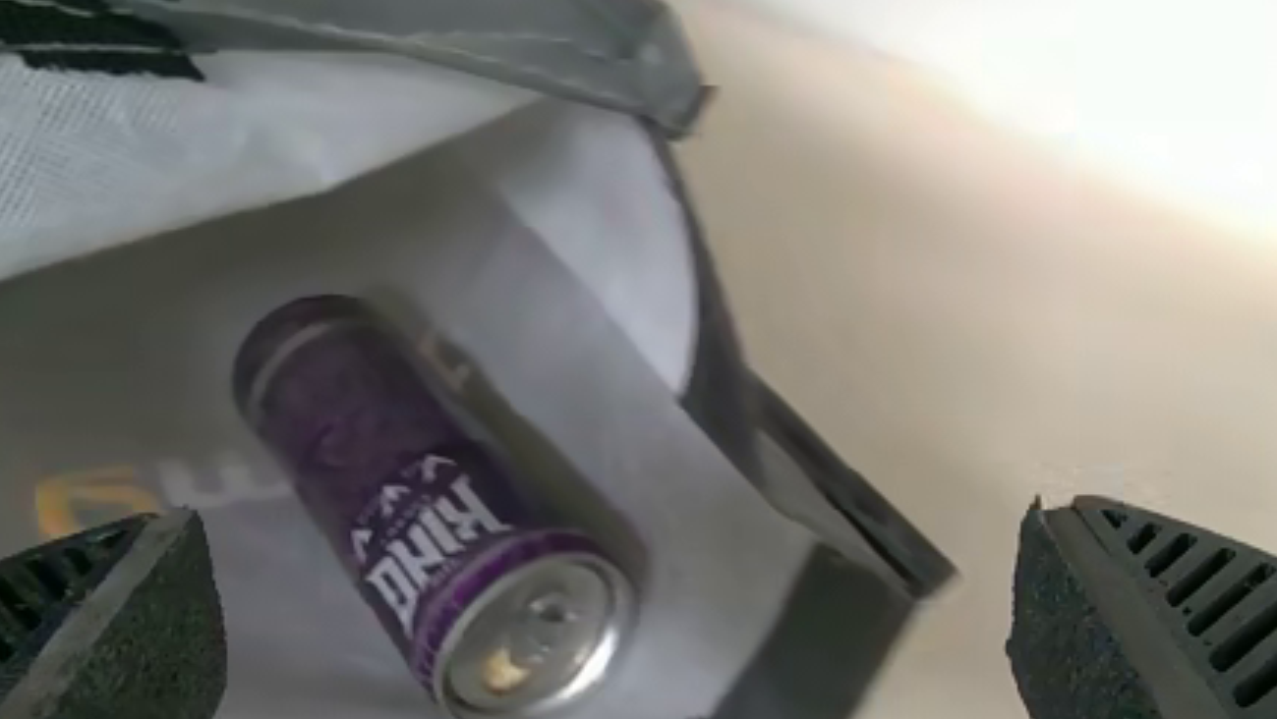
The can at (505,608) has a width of 5 cm.
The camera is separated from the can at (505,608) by 28 cm.
